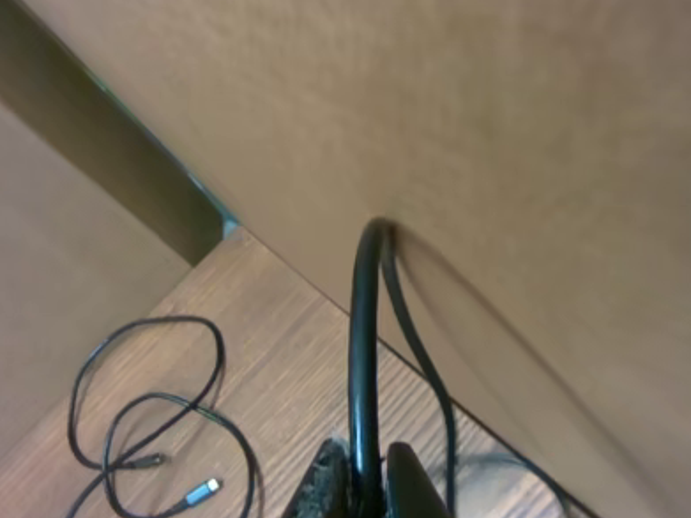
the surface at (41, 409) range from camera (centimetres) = 61.4
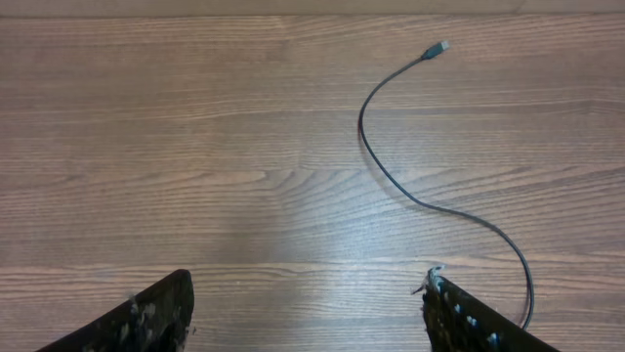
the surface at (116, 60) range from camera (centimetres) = 47.8
